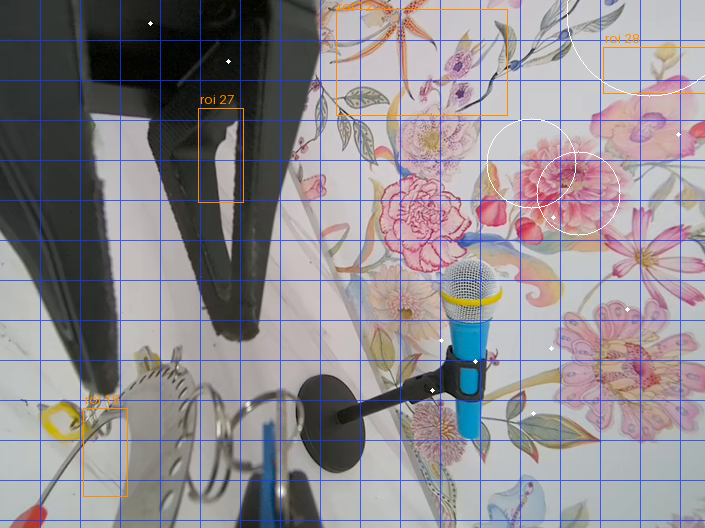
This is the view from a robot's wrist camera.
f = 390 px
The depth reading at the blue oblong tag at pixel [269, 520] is seven centimetres.
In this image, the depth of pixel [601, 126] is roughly fifty-four centimetres.
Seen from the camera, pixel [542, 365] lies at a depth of fifty-eight centimetres.
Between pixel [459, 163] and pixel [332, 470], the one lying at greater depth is pixel [459, 163].
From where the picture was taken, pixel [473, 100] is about sixty-one centimetres away.
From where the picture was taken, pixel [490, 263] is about sixty-one centimetres away.
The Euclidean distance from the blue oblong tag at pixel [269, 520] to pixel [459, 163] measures sixty-one centimetres.
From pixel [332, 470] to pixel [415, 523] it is seventeen centimetres.
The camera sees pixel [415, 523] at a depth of fifty-six centimetres.
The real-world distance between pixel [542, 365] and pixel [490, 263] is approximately fourteen centimetres.
